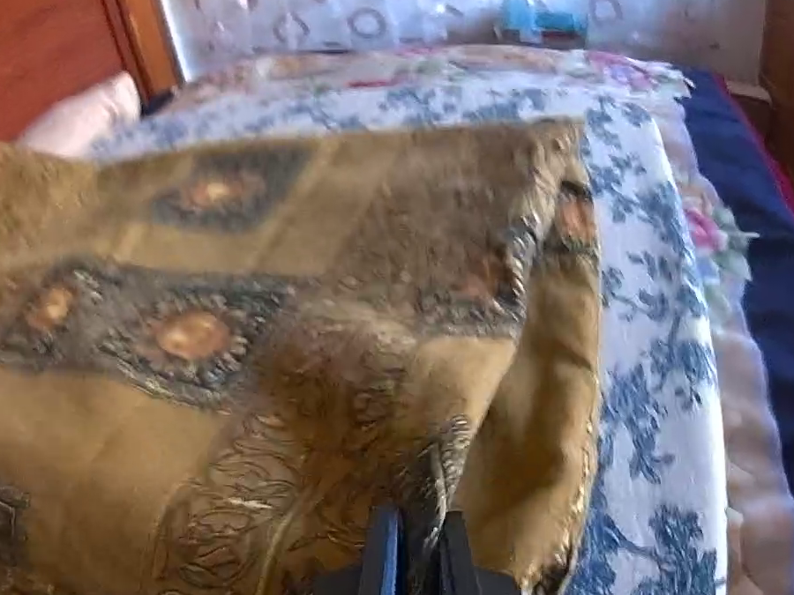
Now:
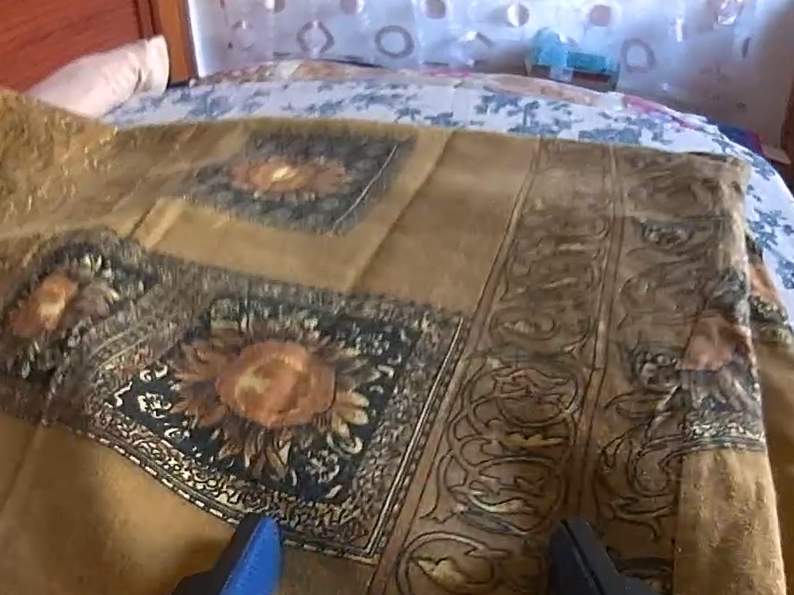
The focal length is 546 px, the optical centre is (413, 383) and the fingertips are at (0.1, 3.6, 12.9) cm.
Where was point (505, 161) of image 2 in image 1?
[379, 155]
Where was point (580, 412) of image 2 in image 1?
[373, 329]
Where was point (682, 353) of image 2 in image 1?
[457, 287]
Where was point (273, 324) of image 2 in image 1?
[195, 303]
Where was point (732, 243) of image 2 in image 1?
[528, 194]
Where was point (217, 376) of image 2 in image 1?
[158, 334]
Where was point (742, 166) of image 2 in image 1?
[572, 126]
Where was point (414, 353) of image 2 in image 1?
[280, 307]
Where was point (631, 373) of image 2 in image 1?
[417, 303]
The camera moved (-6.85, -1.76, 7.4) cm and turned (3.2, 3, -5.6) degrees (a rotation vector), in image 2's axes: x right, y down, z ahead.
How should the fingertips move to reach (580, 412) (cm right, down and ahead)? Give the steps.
In image 1: (373, 329)
Lens distortion: small
Corrected for the turn = (373, 329) rotated by (-3.2, -3, 5.6) degrees = (348, 354)
Shift in x = 348 - 580 = -232 px
Pixels from centre = 348 - 413 = -65 px
Depth = (focal length · move right - pixels from centre · move ahead) / shift = (546 · (-6.85) - (-65) · 7.4) / (-232) = (-3740.1 - (-481)) / (-232) = -3259.1 / (-232) = 14.0 cm
Right of the camera = (x - centre x) · depth / focal length = (580 - 413) · 14.0 / 546 = 4.3 cm
Down from the camera = (y - centre y) · depth / focal length = (412 - 383) · 14.0 / 546 = 0.7 cm
From the fingertips = (right, down, depth) - fingertips = (4.3, 0.7, 14.0) - (0.1, 3.6, 12.9) = (4.2, -2.9, 1.1) cm
Would closing now pinch that exact spot? no
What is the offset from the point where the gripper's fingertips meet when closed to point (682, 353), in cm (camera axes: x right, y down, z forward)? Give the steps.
In image 1: (457, 287)
Lens distortion: too large to triangulate
Depth ≈ 14.3 cm
Right of the camera ≈ 7.7 cm
Down from the camera ≈ -0.8 cm
From the fingertips = (right, down, depth) - fingertips = (7.7, -0.8, 14.3) - (0.1, 3.6, 12.9) = (7.6, -4.4, 1.4) cm
Would closing now pinch that exact spot? no
